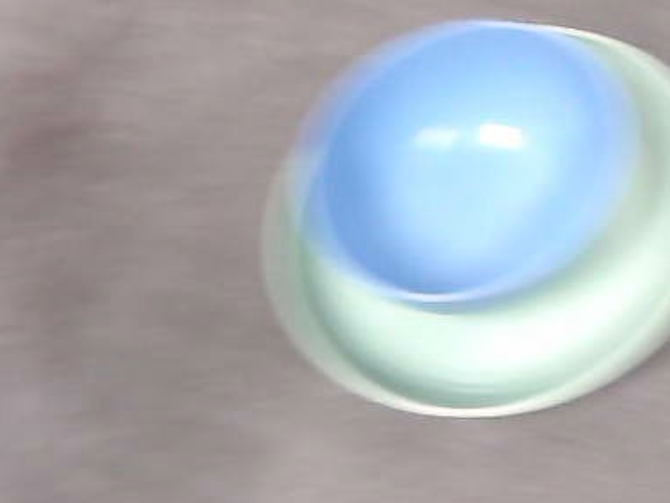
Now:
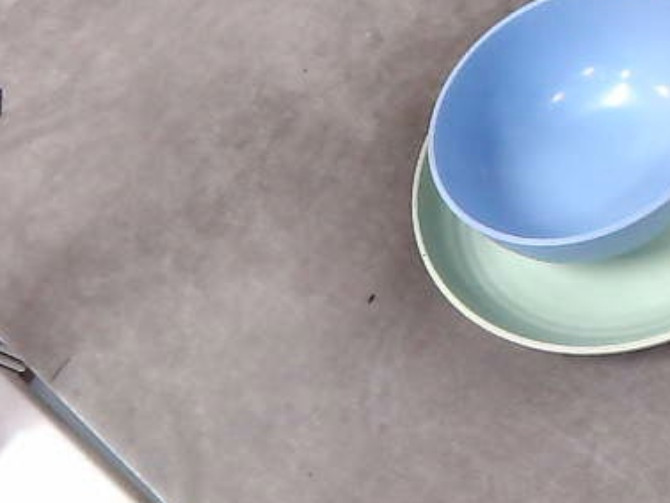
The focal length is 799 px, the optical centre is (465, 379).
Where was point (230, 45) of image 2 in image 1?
out of view
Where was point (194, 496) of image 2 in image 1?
out of view
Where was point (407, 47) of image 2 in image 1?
out of view
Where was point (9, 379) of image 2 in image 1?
out of view
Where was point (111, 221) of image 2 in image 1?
out of view
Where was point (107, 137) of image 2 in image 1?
out of view
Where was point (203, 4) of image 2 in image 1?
out of view
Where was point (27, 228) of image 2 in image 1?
out of view
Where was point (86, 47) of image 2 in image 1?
out of view
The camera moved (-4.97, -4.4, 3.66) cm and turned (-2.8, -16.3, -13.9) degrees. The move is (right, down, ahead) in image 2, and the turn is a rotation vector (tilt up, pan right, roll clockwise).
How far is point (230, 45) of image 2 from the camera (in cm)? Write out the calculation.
In image 1: out of view, so can't triangulate
Estimated depth ≈ 54.3 cm
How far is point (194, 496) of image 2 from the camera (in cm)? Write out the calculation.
In image 1: out of view, so can't triangulate
Estimated depth ≈ 41.7 cm
